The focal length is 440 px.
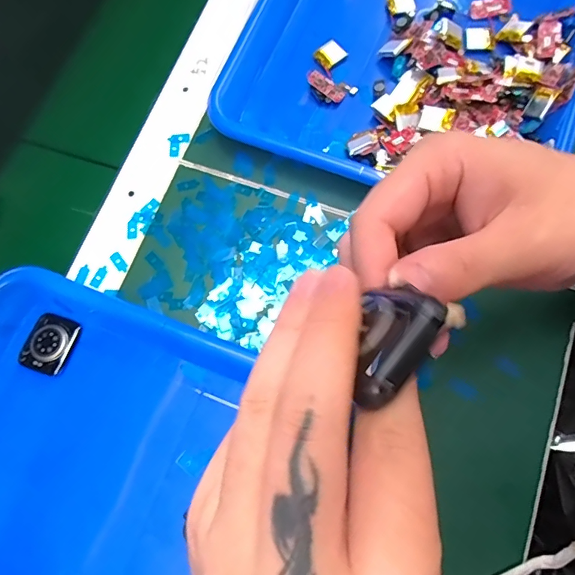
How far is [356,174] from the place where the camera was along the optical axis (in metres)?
0.30

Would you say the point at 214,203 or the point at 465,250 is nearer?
the point at 465,250

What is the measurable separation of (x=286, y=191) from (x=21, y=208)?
208 mm

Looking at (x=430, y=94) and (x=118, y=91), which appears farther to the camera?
(x=118, y=91)

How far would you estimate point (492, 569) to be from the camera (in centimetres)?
25.9

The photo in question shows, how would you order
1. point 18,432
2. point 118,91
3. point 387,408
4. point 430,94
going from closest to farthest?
1. point 387,408
2. point 18,432
3. point 430,94
4. point 118,91

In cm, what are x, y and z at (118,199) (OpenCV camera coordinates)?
(-12.8, -6.7, 33.3)

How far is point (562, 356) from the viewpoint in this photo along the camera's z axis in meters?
0.29

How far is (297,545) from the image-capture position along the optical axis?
10.1 cm

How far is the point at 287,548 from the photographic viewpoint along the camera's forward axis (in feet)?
0.33

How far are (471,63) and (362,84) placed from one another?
8.2 centimetres

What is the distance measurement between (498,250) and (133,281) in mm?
245

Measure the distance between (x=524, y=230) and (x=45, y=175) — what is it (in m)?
0.34

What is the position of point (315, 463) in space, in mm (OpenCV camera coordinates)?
(6, 41, 103)

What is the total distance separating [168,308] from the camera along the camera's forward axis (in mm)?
309

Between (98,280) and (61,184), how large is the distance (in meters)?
0.09

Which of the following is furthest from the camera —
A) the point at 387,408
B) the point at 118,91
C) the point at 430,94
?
the point at 118,91

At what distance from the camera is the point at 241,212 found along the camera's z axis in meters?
0.33

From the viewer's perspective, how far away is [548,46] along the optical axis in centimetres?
32.2

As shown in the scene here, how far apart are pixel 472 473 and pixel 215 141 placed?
294 mm

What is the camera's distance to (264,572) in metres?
0.10

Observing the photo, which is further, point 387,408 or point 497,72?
point 497,72

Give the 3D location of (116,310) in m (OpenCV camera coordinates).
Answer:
(-0.112, 0.015, 0.288)
